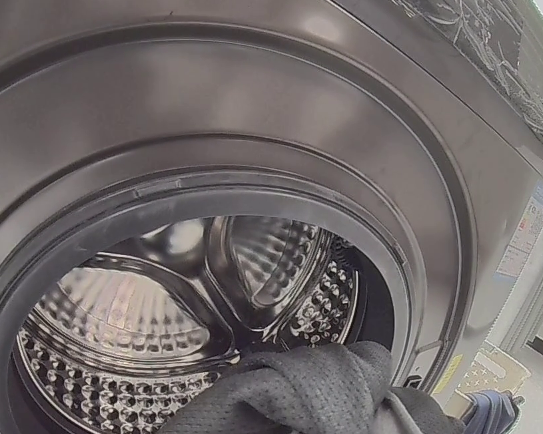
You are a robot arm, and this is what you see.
Estimate, in the real 3D scene, the distance from the spot at column 70, row 124 to the spot at column 331, row 160. 0.134 m.
So how far away from us is the spot at column 463, row 91 in this picture? 0.194 m.
Judging by depth only, is the spot at column 237, row 325 nearer to the viewer than the spot at column 194, row 92? No.
For the spot at column 195, row 241 and the spot at column 70, row 124, which is farther from the camera? The spot at column 195, row 241.
distance from camera to the spot at column 535, row 285? 1.517 m.
i need the depth for the spot at column 331, row 160 0.196 m.
I need the actual distance from the spot at column 237, row 325 to the spot at column 535, row 285, not the on-screen one. 1.771 m.
